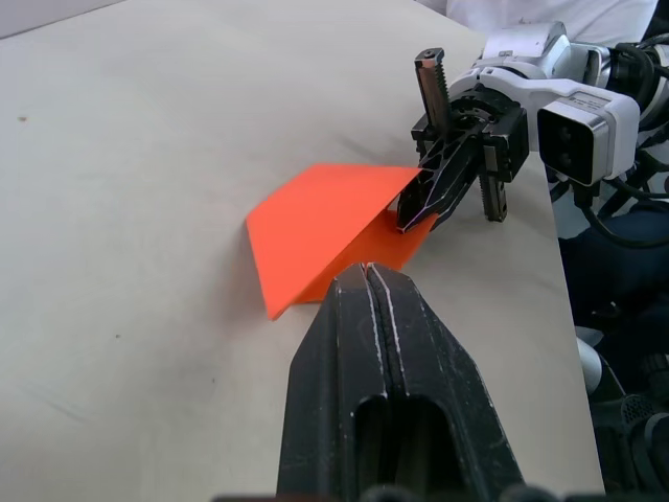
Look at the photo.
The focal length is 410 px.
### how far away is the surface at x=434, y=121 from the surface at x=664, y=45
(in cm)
19.3

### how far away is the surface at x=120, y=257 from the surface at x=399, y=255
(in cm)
13.7

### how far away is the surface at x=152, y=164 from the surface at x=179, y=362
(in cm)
11.2

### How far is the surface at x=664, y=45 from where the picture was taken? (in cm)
29.3

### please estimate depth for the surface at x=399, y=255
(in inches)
8.9

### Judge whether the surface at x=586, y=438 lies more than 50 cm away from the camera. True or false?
false

